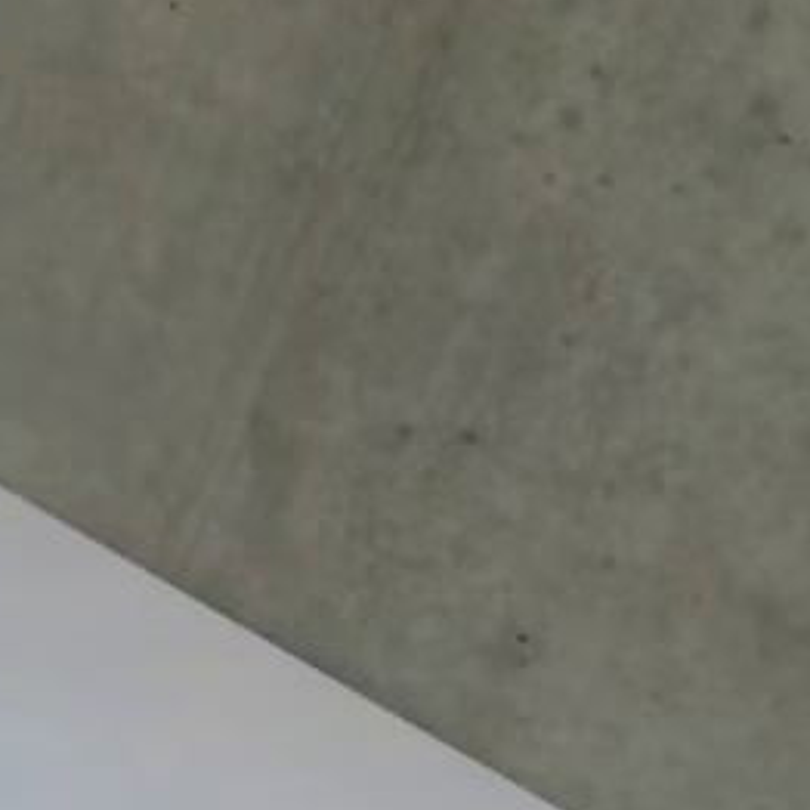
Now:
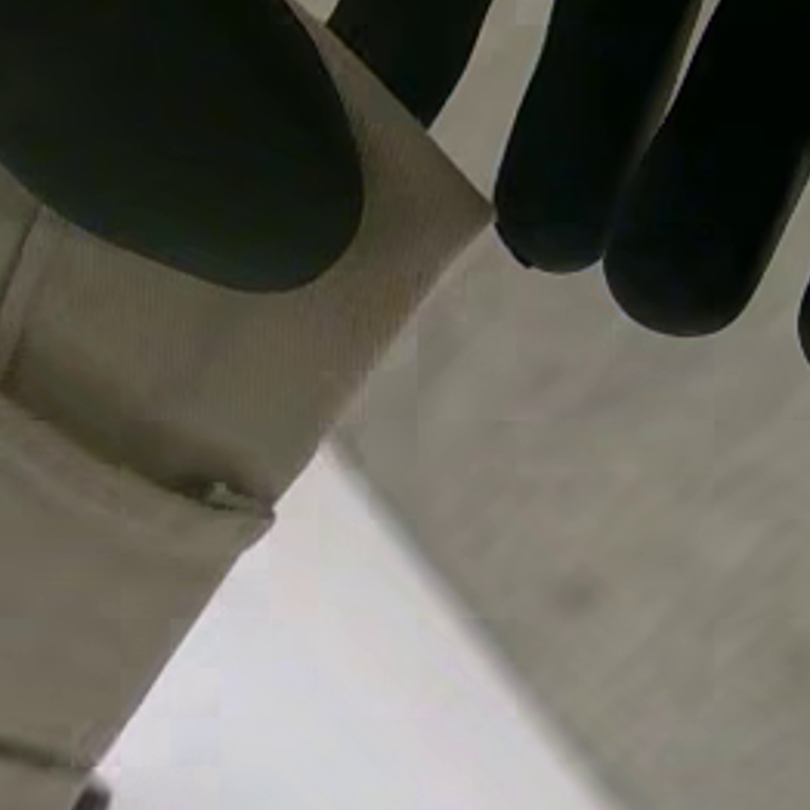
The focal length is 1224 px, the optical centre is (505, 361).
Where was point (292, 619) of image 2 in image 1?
[231, 795]
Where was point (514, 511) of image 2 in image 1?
[422, 585]
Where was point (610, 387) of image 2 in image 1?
[468, 420]
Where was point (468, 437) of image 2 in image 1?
[345, 529]
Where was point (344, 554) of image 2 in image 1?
[263, 703]
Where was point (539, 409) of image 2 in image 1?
[406, 471]
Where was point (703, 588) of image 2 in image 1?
[641, 583]
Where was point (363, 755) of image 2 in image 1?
out of view
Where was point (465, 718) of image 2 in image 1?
out of view
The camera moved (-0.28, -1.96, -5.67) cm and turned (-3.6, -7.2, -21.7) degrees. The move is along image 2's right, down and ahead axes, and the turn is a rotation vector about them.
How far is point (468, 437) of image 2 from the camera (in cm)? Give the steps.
Match in image 1: (345, 529)
Lens distortion: small
With the camera's turn undone = (345, 529) rotated by (3.6, 7.2, 21.7) degrees = (461, 410)
Shift in y = 410 - 437 = -27 px
Pixels from centre = 410 - 361 = 49 px
Depth = (focal length · move down - pixels from centre · move ahead) / shift = (1224 · (-1.96) - 49 · (-5.67)) / (-27) = (-2399.04 - (-277.83)) / (-27) = -2121.21 / (-27) = 78.6 cm
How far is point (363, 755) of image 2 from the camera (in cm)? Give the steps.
Match in image 1: out of view, so can't triangulate
Estimated depth ≈ 64.9 cm
